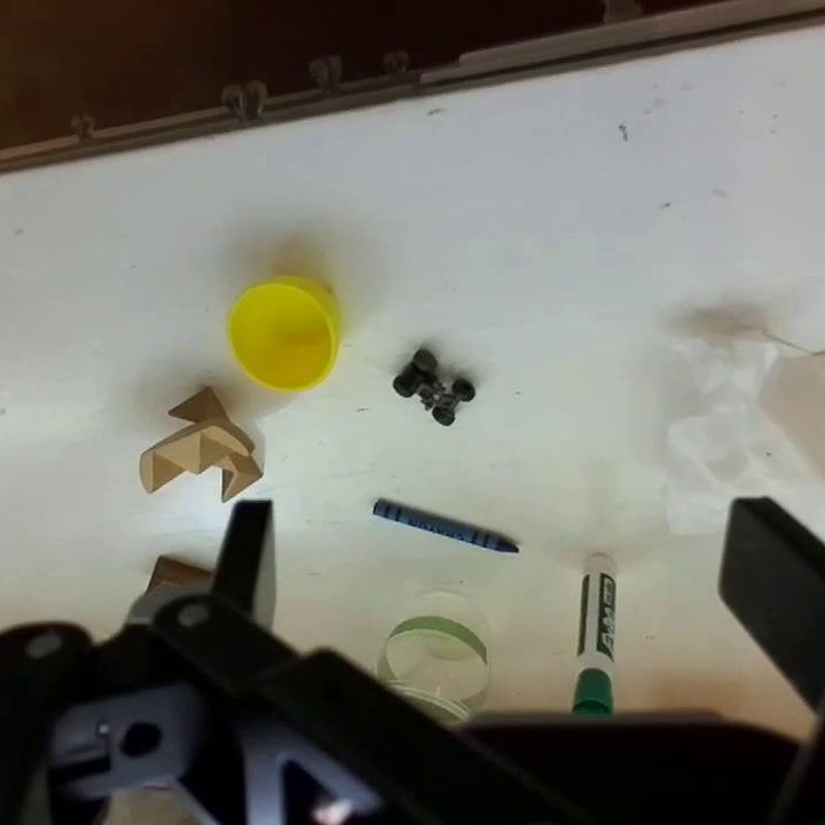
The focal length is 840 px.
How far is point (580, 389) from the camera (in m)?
0.437
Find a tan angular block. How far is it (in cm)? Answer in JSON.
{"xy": [198, 450], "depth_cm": 46.5}
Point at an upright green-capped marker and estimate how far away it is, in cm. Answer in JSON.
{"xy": [596, 623], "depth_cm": 42.4}
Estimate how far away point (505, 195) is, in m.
0.403
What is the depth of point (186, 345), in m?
0.492
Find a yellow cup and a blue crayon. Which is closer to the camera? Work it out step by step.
Yellow cup: pixel (283, 332), depth ~ 43.7 cm
Blue crayon: pixel (445, 525), depth ~ 49.4 cm
Depths: 43.7 < 49.4
Closer: yellow cup
